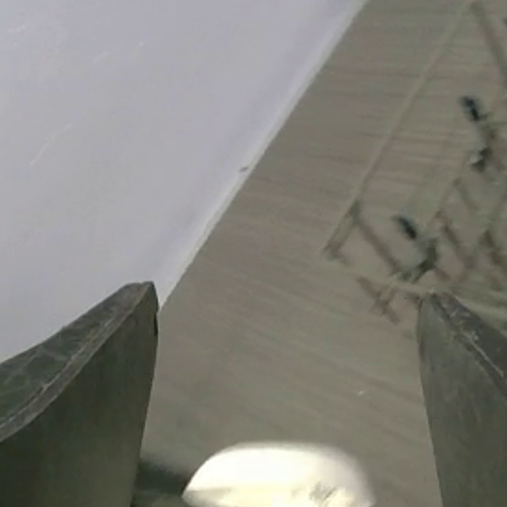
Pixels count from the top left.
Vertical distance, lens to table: 0.463 m.
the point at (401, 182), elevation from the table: 0.000 m.
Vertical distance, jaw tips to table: 0.356 m.
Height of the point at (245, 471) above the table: 0.297 m.
